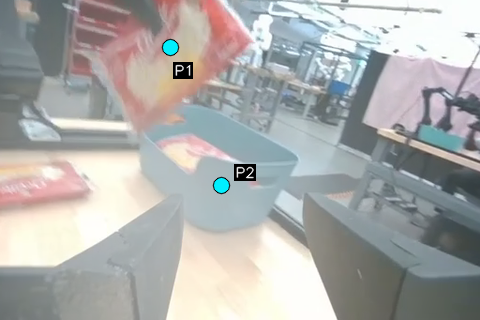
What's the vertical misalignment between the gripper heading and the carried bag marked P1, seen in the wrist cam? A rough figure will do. up by 48 mm
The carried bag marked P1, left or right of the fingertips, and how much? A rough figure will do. left by 49 mm
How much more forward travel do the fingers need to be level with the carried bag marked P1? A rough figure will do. 188 mm
